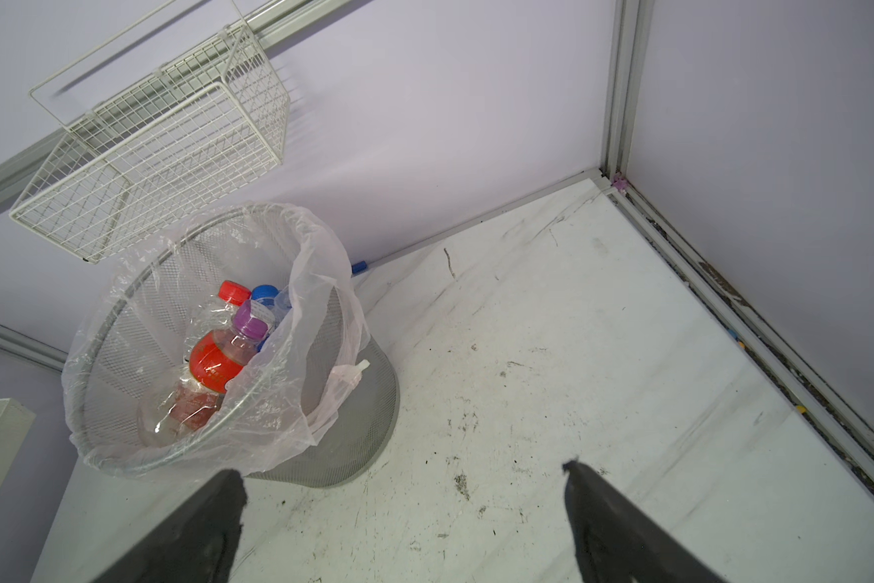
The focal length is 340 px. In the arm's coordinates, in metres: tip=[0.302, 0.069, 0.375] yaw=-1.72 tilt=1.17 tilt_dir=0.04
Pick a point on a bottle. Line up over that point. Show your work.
Bottle: pixel (226, 348)
Spot straight below the gripper: (530, 548)
Offset right in the image ≈ -0.194 m
Offset up in the image ≈ 0.125 m
Image right, in the arm's axes = (cos(yaw), sin(yaw)) = (cos(-1.72), sin(-1.72)) = (-0.149, -0.989)
Image up, in the arm's axes = (-sin(yaw), cos(yaw)) = (0.989, -0.149)
Move = offset right × image right + offset up × image up = -0.194 × (-0.149, -0.989) + 0.125 × (0.989, -0.149) = (0.153, 0.173) m
Goal = tip + move = (0.302, 0.069) + (0.153, 0.173) = (0.455, 0.242) m
Length of the move = √(0.153² + 0.173²) = 0.231 m
Lined up before the move (within 0.02 m)? 0.231 ≥ 0.02, so no
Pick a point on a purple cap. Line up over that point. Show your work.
Purple cap: pixel (250, 326)
Spot straight below the gripper: (530, 548)
Offset right in the image ≈ -0.173 m
Offset up in the image ≈ 0.140 m
Image right, in the arm's axes = (cos(yaw), sin(yaw)) = (cos(-1.72), sin(-1.72)) = (-0.149, -0.989)
Image up, in the arm's axes = (-sin(yaw), cos(yaw)) = (0.989, -0.149)
Move = offset right × image right + offset up × image up = -0.173 × (-0.149, -0.989) + 0.140 × (0.989, -0.149) = (0.164, 0.150) m
Goal = tip + move = (0.302, 0.069) + (0.164, 0.150) = (0.466, 0.219) m
Length of the move = √(0.164² + 0.150²) = 0.222 m
Lined up before the move (within 0.02 m)? 0.222 ≥ 0.02, so no
